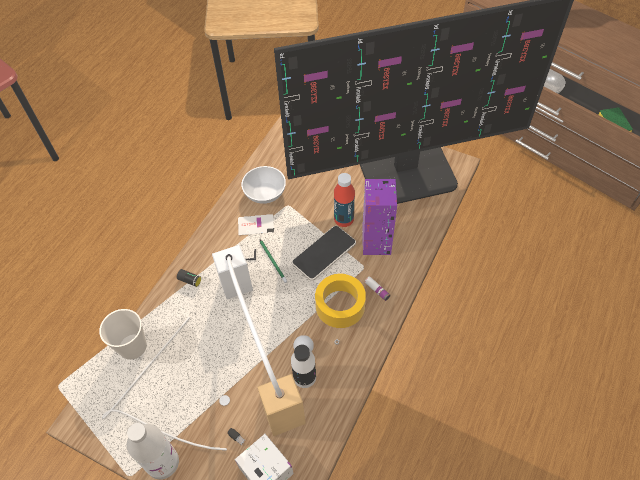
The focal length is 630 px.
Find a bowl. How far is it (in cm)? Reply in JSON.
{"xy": [263, 184], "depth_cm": 161.0}
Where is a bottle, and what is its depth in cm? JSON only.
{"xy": [152, 450], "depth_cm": 110.0}
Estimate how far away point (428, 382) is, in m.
2.097
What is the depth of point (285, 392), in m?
1.170
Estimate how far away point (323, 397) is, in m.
1.297
